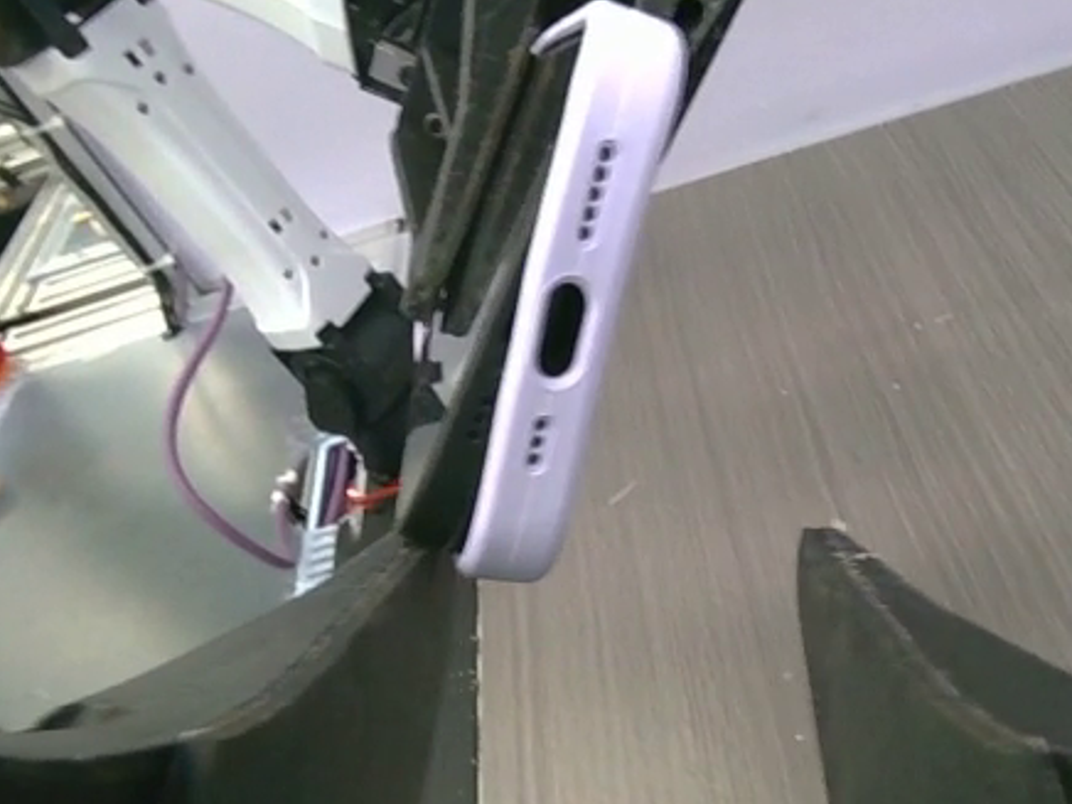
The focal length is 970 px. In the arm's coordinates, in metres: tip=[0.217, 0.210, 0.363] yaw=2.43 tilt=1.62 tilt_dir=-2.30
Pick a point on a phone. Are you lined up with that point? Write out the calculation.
Phone: at (625, 84)
Where the gripper would land if lowered vertically: (624, 545)
Gap right in the image ≈ 0.017 m
Gap up in the image ≈ 0.013 m
Image right, in the arm's axes = (cos(yaw), sin(yaw)) = (cos(2.43), sin(2.43)) = (-0.757, 0.653)
Image up, in the arm's axes = (-sin(yaw), cos(yaw)) = (-0.653, -0.757)
Move = gap right × image right + gap up × image up = 0.017 × (-0.757, 0.653) + 0.013 × (-0.653, -0.757) = (-0.021, 0.001) m
Goal = tip + move = (0.217, 0.210) + (-0.021, 0.001) = (0.196, 0.211) m
Length of the move = √((-0.021)² + 0.001²) = 0.021 m
Lined up (within 0.02 m)? 0.021 ≥ 0.02, so no
